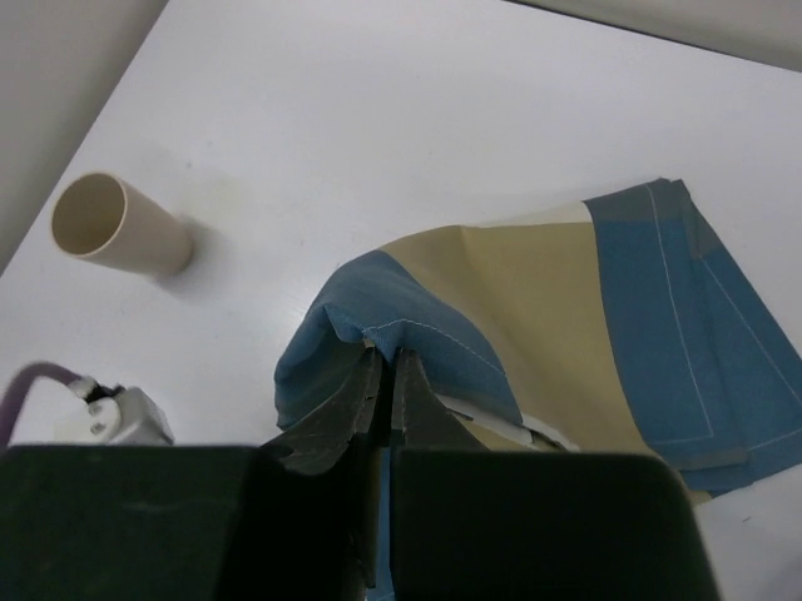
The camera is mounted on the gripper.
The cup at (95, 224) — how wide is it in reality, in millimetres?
The width of the cup at (95, 224) is 71 millimetres.
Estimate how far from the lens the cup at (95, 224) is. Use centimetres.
From the viewpoint of this photo, the cup at (95, 224) is 44.6 centimetres away.
